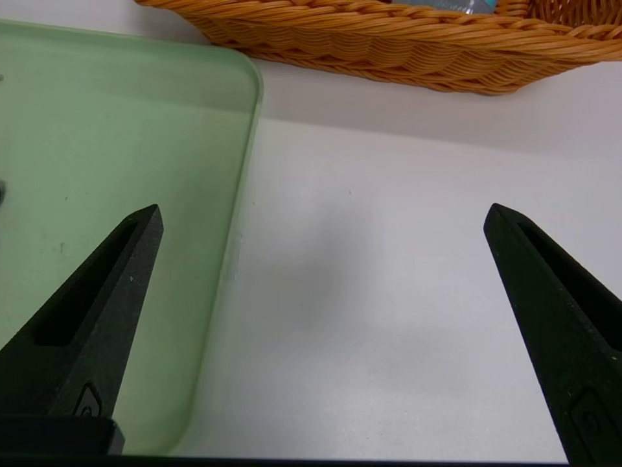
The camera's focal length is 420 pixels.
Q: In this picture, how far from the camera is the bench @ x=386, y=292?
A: 258 millimetres.
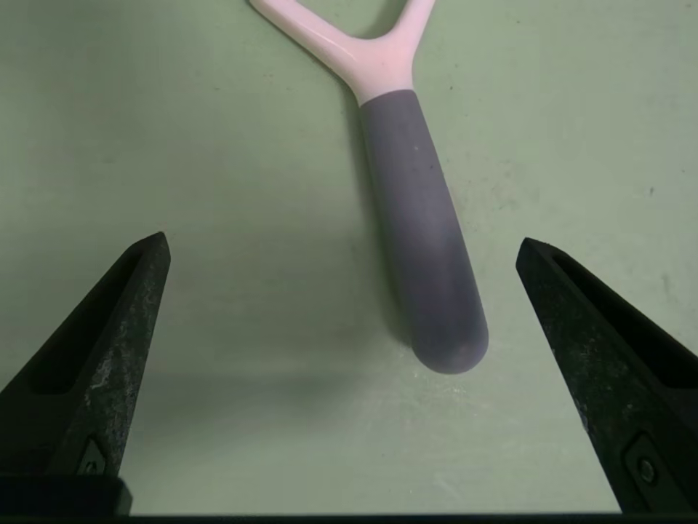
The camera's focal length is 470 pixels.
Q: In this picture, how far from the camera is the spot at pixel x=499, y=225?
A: 161 millimetres.
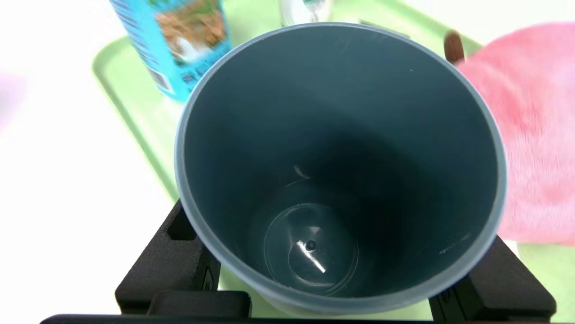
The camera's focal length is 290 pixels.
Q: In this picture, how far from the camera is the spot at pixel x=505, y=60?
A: 134 millimetres.
